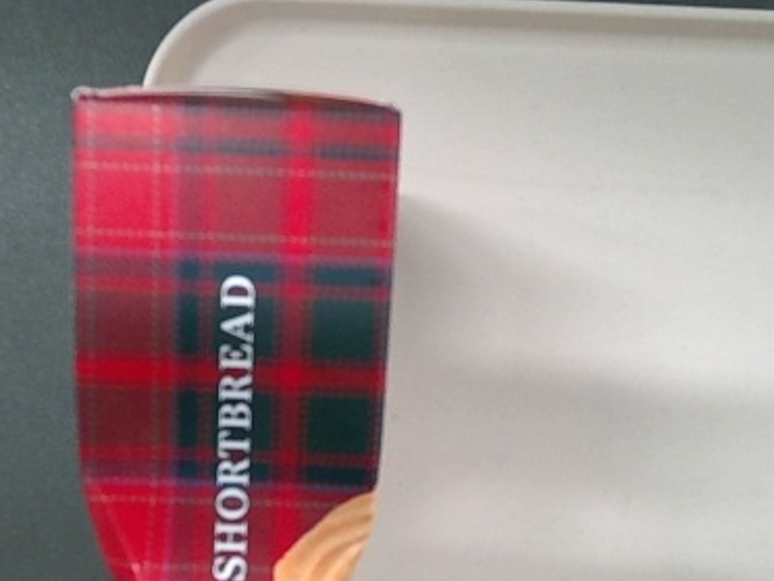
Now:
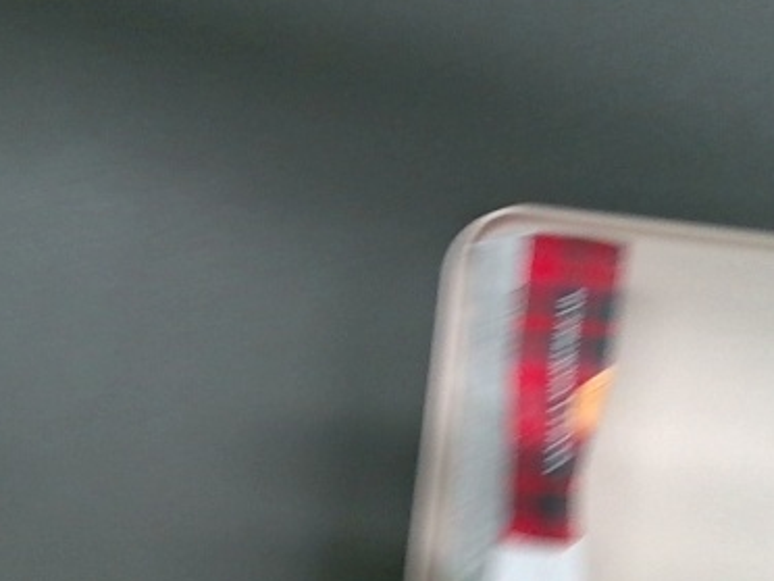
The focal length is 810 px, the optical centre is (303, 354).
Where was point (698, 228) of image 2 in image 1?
[582, 9]
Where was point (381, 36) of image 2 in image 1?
out of view
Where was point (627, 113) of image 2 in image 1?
out of view
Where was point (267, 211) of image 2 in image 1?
out of view
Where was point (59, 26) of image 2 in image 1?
out of view
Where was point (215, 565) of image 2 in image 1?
out of view
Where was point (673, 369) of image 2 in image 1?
[560, 277]
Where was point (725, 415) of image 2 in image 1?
[659, 353]
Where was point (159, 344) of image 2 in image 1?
out of view
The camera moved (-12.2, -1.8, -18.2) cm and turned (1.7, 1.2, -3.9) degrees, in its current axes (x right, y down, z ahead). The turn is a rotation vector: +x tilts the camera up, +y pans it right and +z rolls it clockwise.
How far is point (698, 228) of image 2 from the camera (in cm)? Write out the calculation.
Match in image 1: (582, 9)
Lens distortion: small
With the camera's turn undone = (582, 9) rotated by (-1.7, -1.2, 3.9) degrees = (582, 58)
Shift in y = 58 − 228 = -170 px
Pixels from centre = 58 − 354 = -296 px
Depth = (focal length × move down − pixels from centre × move ahead) ÷ shift = (810 × (-1.8) − (-296) × (-18.2)) ÷ (-170) = (-1458 − 5387.2) ÷ (-170) = -6845.2 ÷ (-170) = 40.3 cm
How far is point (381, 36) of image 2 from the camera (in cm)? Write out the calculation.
Match in image 1: out of view, so can't triangulate
Depth ≈ 40.4 cm
